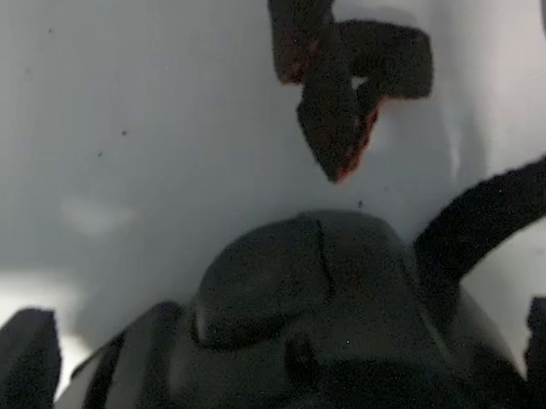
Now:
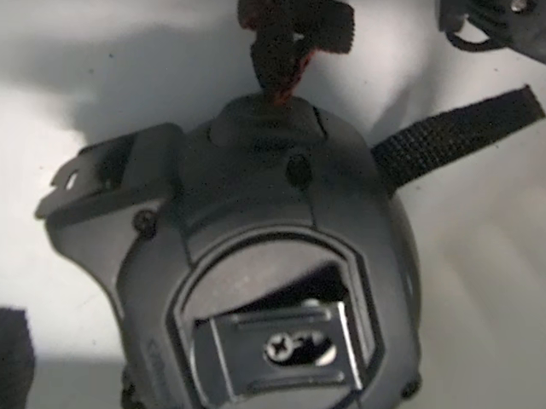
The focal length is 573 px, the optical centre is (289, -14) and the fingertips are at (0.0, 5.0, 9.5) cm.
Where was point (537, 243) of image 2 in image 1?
out of view
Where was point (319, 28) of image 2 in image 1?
[386, 68]
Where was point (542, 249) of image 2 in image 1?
out of view
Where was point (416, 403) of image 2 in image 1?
out of view
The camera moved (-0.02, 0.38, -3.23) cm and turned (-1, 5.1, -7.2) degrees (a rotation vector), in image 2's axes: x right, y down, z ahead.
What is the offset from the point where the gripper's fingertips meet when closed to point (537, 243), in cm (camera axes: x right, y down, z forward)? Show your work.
In image 1: out of view, so can't triangulate
Depth ≈ 14.6 cm
Right of the camera ≈ 6.3 cm
Down from the camera ≈ 6.1 cm
From the fingertips = (right, down, depth) − fingertips = (6.3, 6.1, 14.6) − (0.0, 5.0, 9.5) = (6.3, 1.1, 5.1) cm
If I closed now, would that point be between the fingertips? no
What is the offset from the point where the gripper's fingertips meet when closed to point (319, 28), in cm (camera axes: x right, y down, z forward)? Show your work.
In image 1: (386, 68)
Lens distortion: small
With the camera's turn undone = (386, 68) rotated by (1, -5.1, 7.2) degrees = (324, 65)
Shift in y = 65 − 28 = 37 px
Pixels from centre = 65 − (-14) = 79 px
Depth = (focal length × move down − pixels from centre × move ahead) / shift = (573 × 0.38 − 79 × (-3.23)) / 37 = (217.74 − (-255.17)) / 37 = 472.91 / 37 = 12.8 cm
Right of the camera = (x − centre x) × depth / focal length = (319 − 289) × 12.8 / 573 = 0.7 cm
Down from the camera = (y − centre y) × depth / focal length = (28 − (-14)) × 12.8 / 573 = 0.9 cm
From the fingertips = (right, down, depth) − fingertips = (0.7, 0.9, 12.8) − (0.0, 5.0, 9.5) = (0.7, -4.1, 3.3) cm
If I closed now, would that point be between the fingertips? no
